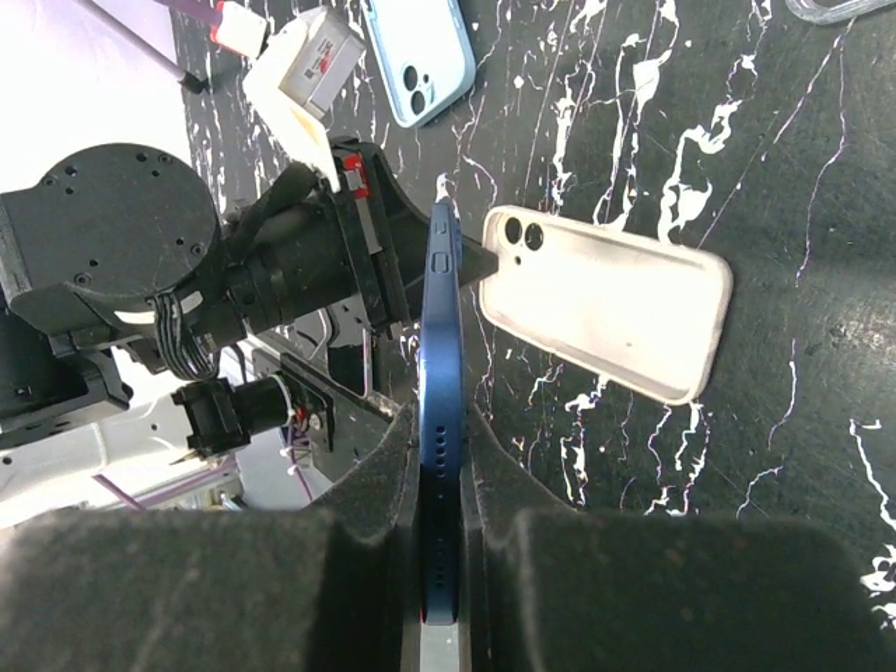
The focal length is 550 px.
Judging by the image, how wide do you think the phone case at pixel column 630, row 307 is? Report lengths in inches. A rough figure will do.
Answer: 3 inches
